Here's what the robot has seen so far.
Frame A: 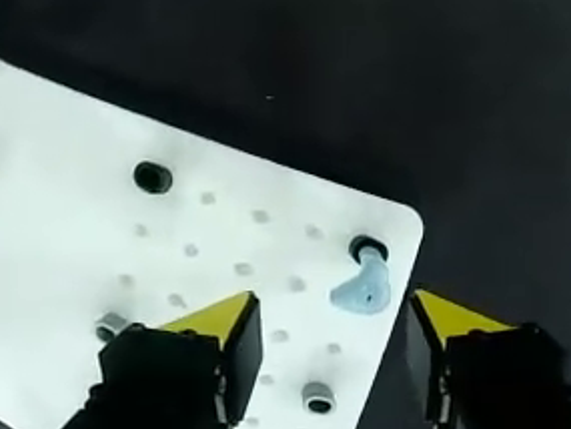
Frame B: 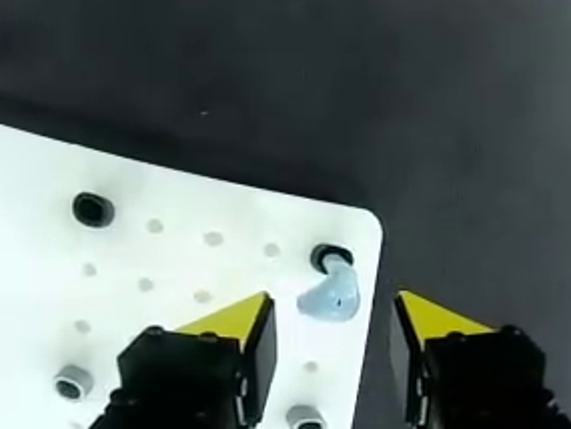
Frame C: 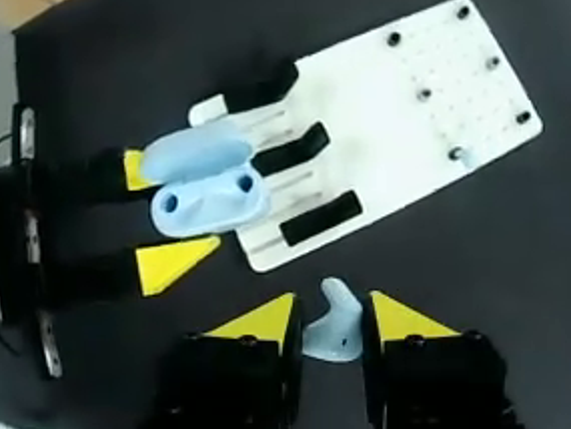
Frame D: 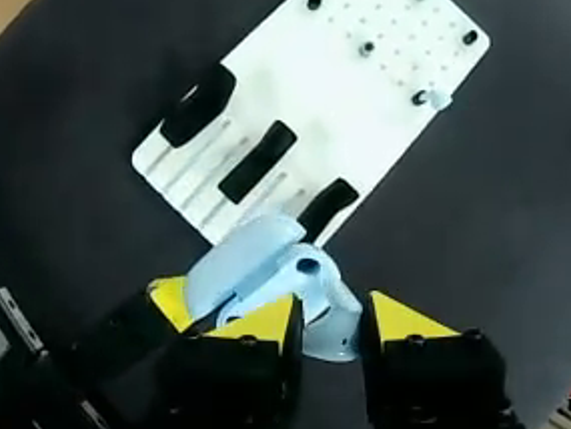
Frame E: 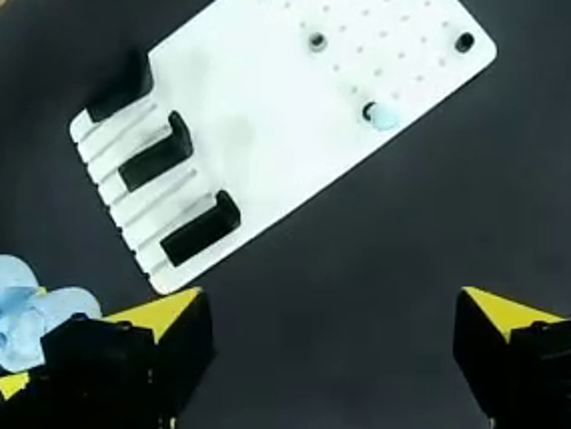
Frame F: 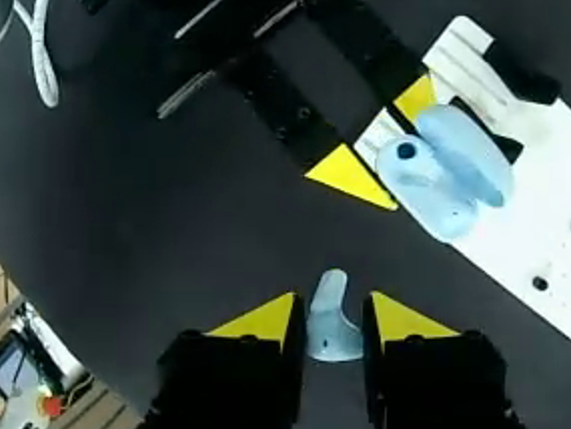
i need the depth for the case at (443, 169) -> It's about 6.0 inches away.
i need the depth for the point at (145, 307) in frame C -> I'd say 14.5 inches.
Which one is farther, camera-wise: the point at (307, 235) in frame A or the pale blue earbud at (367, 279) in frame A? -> The point at (307, 235) in frame A is deeper.
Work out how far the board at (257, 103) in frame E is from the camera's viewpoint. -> Depth: 11.0 inches.
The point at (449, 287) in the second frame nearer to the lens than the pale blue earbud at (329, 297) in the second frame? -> No
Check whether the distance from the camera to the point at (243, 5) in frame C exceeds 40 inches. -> No
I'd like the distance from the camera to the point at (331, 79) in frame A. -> 6.2 inches, roughly.
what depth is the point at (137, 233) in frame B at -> Estimated at 5.2 inches.
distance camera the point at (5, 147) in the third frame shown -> Roughly 13.7 inches from the viewpoint.
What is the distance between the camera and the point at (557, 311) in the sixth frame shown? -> Maybe 12.4 inches.
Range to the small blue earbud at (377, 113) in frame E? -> It's about 9.3 inches away.
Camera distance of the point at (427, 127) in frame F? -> Depth: 5.9 inches.
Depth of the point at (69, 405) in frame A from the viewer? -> Its depth is about 5.9 inches.
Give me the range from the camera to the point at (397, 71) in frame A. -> Approximately 6.2 inches.
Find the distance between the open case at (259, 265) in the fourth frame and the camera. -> 5.1 inches or so.
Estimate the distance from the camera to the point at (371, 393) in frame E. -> Looks like 11.1 inches.
